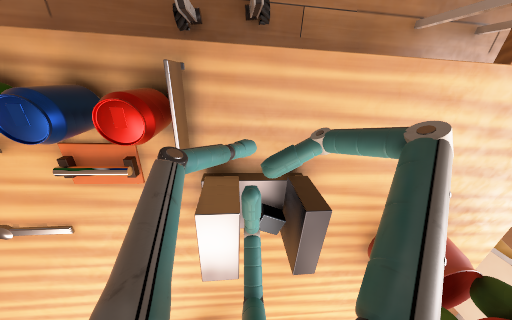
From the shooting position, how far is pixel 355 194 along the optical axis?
41.9cm

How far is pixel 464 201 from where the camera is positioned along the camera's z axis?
0.47m

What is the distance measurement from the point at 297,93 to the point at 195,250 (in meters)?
0.42

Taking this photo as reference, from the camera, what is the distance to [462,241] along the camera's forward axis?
1.769ft

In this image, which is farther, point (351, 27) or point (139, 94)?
point (351, 27)

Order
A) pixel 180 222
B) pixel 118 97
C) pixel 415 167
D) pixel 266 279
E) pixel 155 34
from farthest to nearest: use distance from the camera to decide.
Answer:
pixel 155 34, pixel 266 279, pixel 180 222, pixel 118 97, pixel 415 167

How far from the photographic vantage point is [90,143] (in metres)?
0.31

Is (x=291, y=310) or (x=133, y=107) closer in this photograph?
(x=133, y=107)

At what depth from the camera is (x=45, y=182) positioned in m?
0.33

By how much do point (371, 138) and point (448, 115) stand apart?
430mm

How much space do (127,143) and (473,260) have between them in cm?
99.9

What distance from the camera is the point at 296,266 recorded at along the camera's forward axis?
302mm

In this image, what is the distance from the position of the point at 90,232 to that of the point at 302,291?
0.58 m

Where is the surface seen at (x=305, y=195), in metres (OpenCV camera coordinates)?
(0.078, 0.056, 0.287)

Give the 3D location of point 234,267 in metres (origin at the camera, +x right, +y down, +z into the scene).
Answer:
(-0.034, 0.170, 0.287)

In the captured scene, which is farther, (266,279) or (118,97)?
(266,279)

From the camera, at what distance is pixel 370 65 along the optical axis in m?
0.30

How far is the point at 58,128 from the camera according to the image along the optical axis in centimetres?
21.1

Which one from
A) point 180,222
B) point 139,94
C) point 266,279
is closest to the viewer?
point 139,94

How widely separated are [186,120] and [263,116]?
0.432 ft

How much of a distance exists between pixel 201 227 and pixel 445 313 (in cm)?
48.6

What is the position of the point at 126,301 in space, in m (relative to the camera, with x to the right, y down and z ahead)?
(-0.029, 0.031, 0.040)

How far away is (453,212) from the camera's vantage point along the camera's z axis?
481 mm
